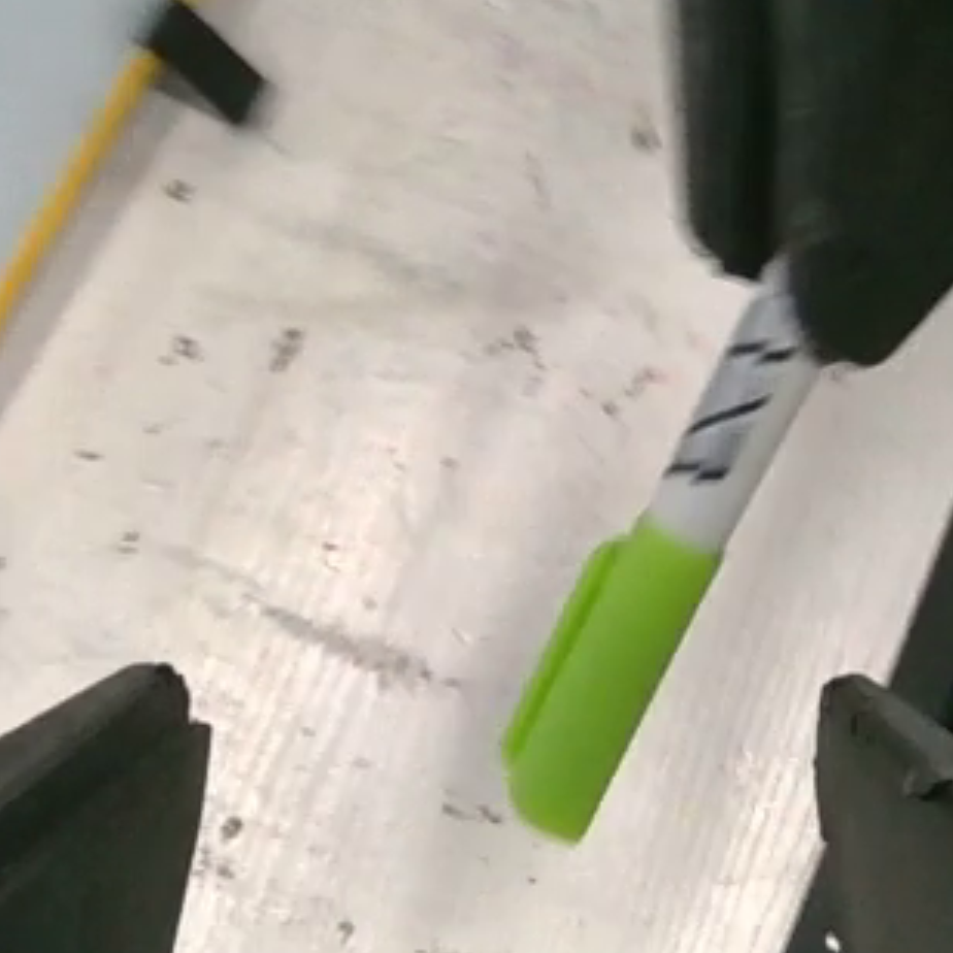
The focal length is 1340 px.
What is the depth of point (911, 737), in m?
0.116
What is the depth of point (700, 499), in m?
0.145
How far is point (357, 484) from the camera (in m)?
0.308
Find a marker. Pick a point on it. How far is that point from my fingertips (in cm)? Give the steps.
Where the fingertips would meet: at (497, 698), depth: about 14.9 cm
Marker: at (648, 611), depth: about 15.1 cm
Forward = object depth - fingertip depth = 15.1 - 14.9 = 0.2 cm
Right of the fingertips: about 1.7 cm
Down from the fingertips: about -1.0 cm
Total distance = sqrt(forward^2 + right^2 + down^2) = sqrt(0.2^2 + 1.7^2 + (-1.0)^2) = 2.0 cm
